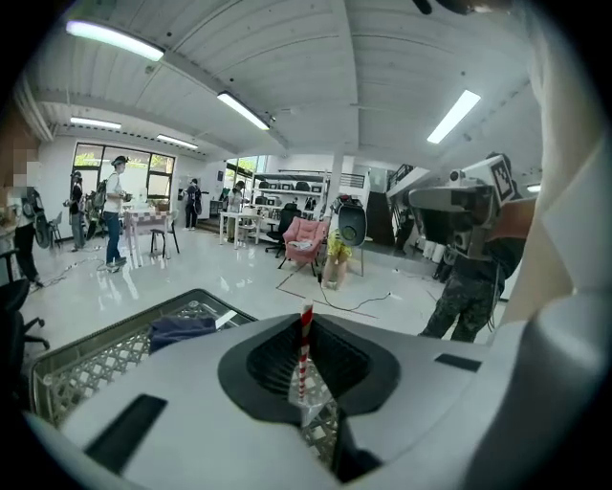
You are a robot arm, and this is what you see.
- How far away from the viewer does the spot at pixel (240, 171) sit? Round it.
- The spot at pixel (240, 171) sits about 5.1 metres away.
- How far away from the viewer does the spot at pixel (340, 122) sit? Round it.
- The spot at pixel (340, 122) sits about 2.3 metres away.
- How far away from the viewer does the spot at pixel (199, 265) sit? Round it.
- The spot at pixel (199, 265) sits about 2.0 metres away.
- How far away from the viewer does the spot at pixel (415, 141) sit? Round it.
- The spot at pixel (415, 141) sits about 2.2 metres away.
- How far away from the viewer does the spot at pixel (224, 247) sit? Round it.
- The spot at pixel (224, 247) sits about 3.1 metres away.
